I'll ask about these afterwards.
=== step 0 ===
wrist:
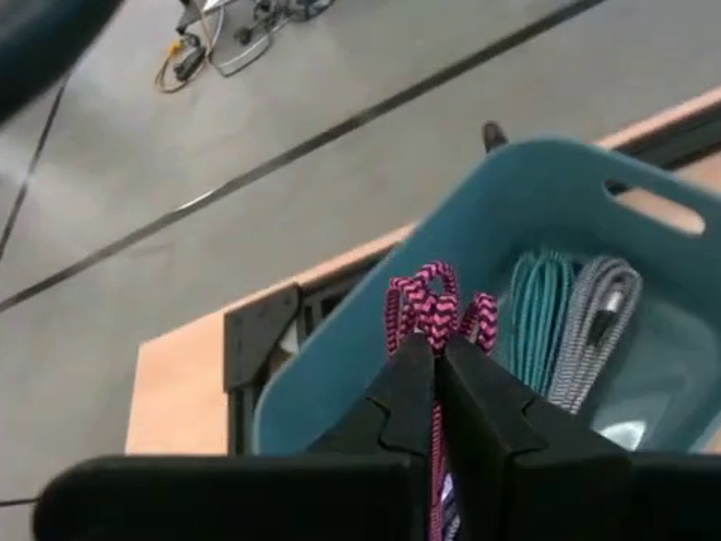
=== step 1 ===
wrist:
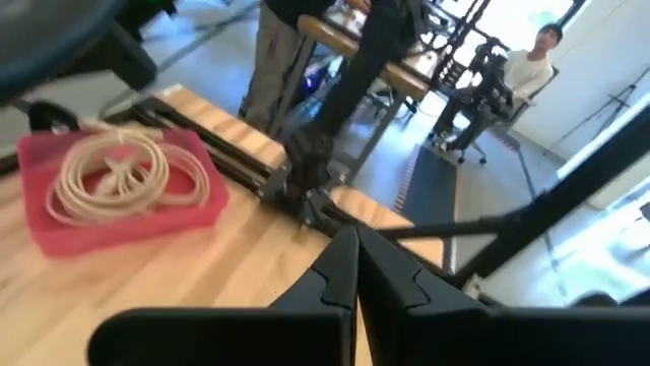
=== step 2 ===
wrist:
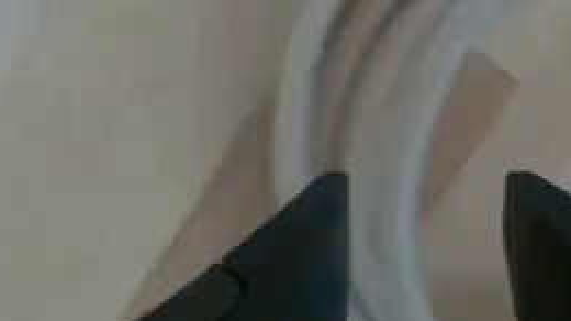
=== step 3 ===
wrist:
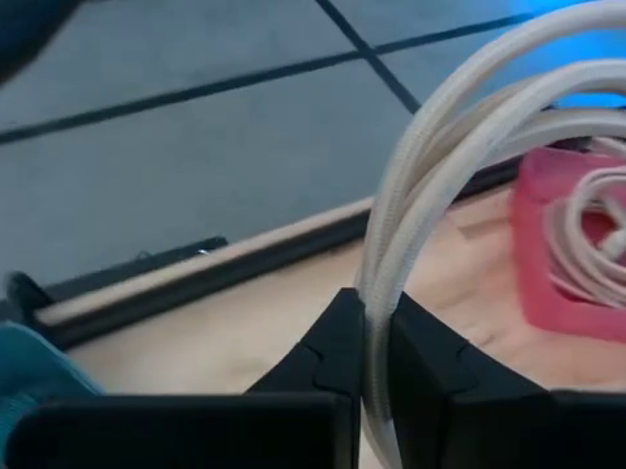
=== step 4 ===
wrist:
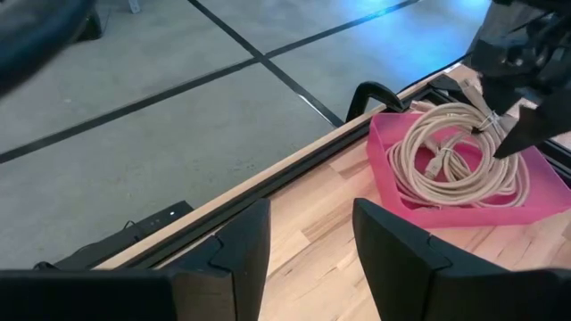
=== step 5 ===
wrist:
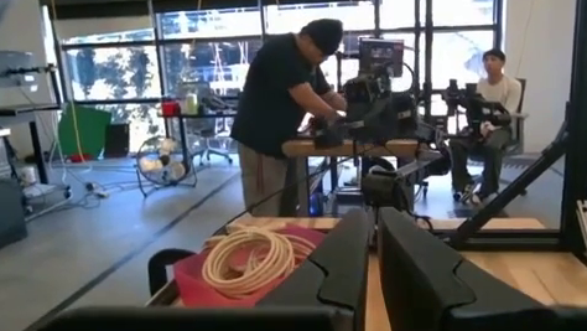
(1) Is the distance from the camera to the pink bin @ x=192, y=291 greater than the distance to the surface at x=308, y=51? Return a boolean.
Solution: False
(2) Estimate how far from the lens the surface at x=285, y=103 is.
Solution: About 1.99 m
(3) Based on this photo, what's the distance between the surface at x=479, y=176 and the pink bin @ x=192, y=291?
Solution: About 3.45 m
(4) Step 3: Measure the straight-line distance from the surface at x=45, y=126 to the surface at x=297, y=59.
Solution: About 1.15 m
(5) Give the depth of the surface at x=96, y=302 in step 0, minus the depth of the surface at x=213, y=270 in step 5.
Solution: 1.48 m
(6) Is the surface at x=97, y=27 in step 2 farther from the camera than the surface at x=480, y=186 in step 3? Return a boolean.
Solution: False
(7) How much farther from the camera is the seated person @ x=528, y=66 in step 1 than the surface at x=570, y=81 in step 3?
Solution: 2.69 m
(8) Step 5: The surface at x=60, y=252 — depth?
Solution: About 3.19 m
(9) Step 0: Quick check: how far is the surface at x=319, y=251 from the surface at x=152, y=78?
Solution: About 2.24 m
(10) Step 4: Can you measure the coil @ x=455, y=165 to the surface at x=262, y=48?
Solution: About 2.14 m
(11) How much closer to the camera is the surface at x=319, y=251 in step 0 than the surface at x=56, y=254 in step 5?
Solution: 1.50 m
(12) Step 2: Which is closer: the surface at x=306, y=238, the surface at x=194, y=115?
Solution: The surface at x=306, y=238
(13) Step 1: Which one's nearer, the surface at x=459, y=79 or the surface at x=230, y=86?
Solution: The surface at x=459, y=79
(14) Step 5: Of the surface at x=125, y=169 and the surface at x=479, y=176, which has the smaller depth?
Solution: The surface at x=479, y=176
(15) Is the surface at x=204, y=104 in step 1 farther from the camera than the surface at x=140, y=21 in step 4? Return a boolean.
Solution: False
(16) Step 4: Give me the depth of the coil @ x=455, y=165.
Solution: About 0.45 m
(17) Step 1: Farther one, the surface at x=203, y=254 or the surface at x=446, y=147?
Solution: The surface at x=446, y=147
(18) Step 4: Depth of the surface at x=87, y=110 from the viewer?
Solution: About 1.79 m
